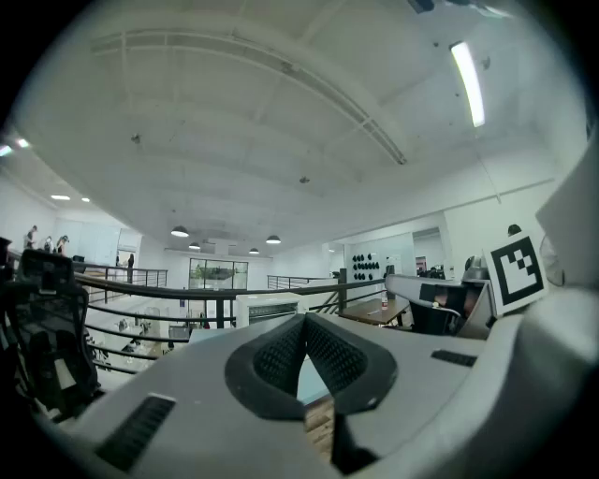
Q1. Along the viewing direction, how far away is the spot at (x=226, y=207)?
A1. The spot at (x=226, y=207) sits about 414.8 centimetres away.

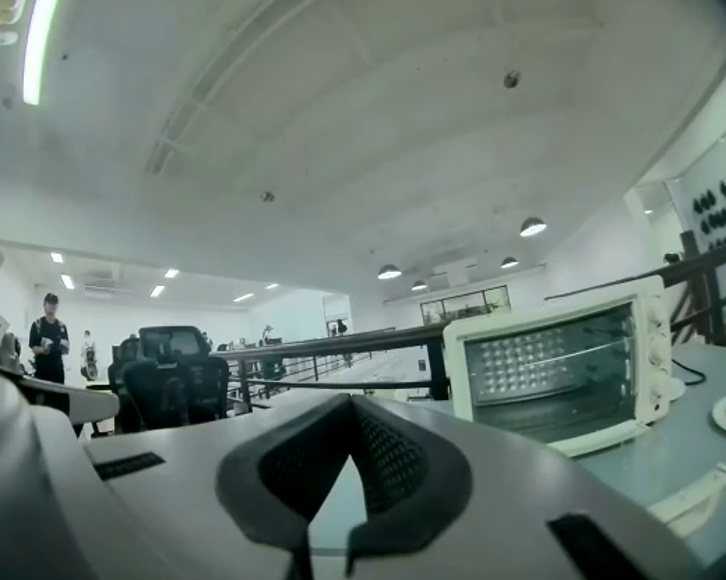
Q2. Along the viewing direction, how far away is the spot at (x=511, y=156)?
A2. The spot at (x=511, y=156) sits about 276.6 centimetres away.

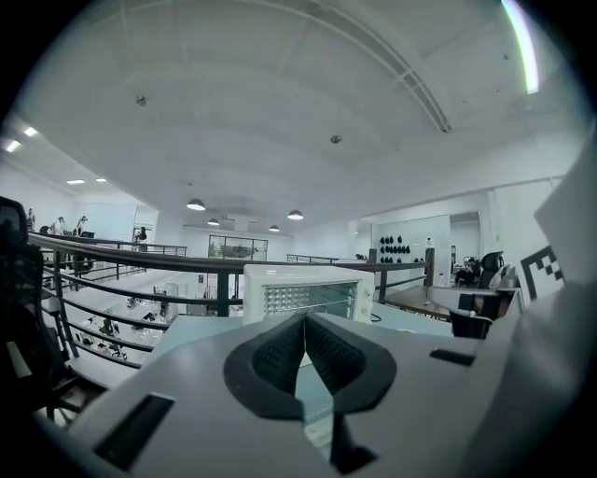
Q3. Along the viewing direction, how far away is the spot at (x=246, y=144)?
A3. The spot at (x=246, y=144) sits about 267.3 centimetres away.

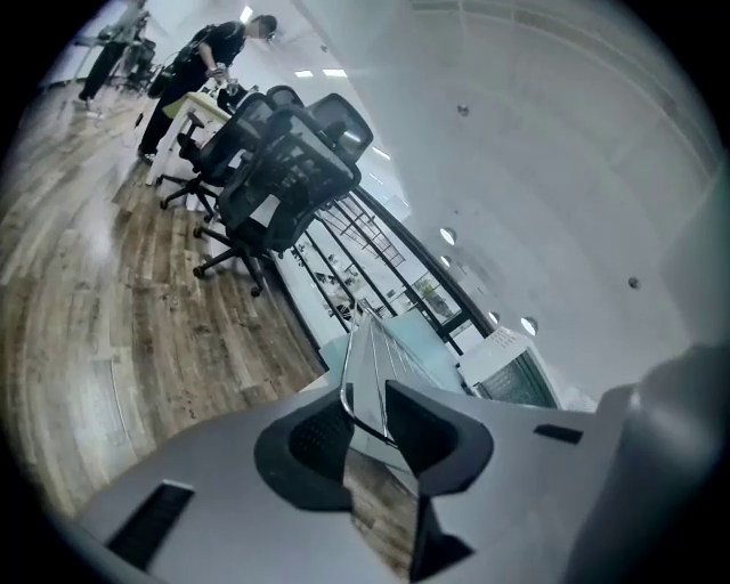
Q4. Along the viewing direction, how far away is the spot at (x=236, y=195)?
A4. The spot at (x=236, y=195) sits about 62.4 centimetres away.

